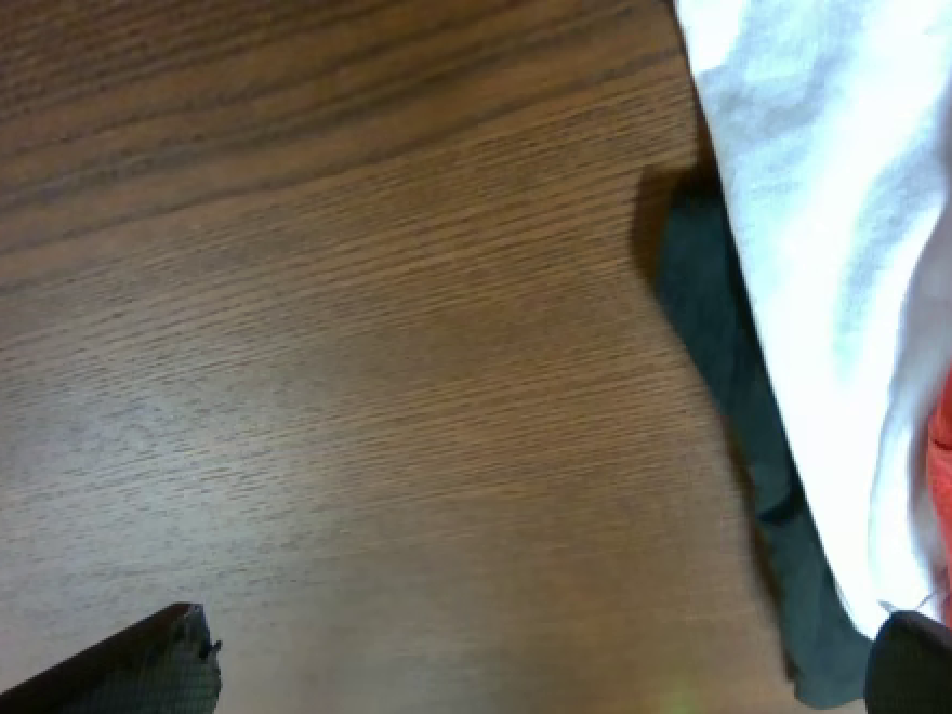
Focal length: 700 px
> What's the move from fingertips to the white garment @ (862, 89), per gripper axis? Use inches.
right by 2.5, up by 2.6, forward by 3.2
